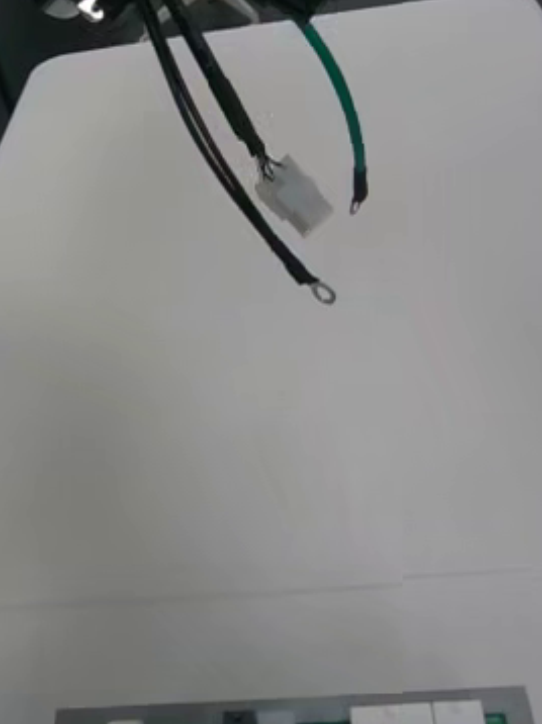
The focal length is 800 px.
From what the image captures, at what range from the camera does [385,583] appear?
0.517m

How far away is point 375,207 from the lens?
0.794m

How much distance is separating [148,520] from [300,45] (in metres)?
0.755

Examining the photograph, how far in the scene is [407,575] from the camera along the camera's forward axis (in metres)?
0.519

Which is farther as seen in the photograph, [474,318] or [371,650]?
[474,318]

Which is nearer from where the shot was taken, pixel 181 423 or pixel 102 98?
pixel 181 423

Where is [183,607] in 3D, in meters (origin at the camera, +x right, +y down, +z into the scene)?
(-0.057, 0.158, 0.522)

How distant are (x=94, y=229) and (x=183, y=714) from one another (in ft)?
1.972

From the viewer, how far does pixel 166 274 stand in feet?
2.516

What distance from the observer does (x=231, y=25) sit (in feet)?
9.469

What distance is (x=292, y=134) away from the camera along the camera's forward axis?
35.96 inches

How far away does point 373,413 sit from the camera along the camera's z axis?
61.3cm

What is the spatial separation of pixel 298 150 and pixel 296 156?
0.035 feet

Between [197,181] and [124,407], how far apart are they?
1.072ft

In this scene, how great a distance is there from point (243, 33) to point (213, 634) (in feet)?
2.965

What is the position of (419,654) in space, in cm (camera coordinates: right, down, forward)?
(8.7, 17.1, 48.3)

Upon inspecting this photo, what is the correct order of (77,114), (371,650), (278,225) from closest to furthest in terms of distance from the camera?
(371,650), (278,225), (77,114)

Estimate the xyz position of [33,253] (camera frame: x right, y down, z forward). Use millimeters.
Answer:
(-250, -114, 820)

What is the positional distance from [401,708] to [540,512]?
258 millimetres

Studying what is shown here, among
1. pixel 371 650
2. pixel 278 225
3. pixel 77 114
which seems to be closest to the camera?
pixel 371 650

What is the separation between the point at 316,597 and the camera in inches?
20.33

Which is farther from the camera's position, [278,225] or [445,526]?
[278,225]

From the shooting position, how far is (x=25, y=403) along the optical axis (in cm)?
67.2
